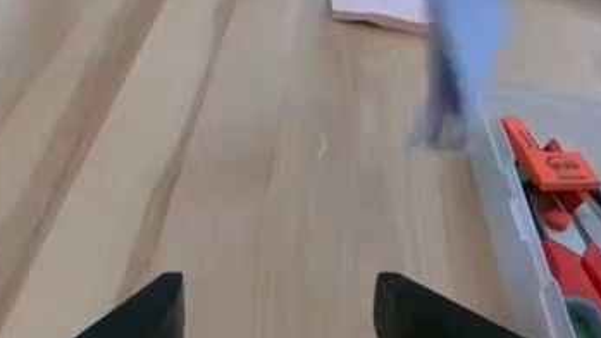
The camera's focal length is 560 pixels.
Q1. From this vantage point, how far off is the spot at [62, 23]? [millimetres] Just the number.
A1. 337

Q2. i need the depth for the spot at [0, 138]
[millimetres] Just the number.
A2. 260

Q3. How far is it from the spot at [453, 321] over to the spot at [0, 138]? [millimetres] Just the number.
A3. 248

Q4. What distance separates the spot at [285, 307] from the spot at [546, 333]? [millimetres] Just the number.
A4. 104

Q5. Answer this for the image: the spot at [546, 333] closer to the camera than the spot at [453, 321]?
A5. No.

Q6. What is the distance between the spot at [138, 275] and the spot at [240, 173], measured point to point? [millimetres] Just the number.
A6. 81

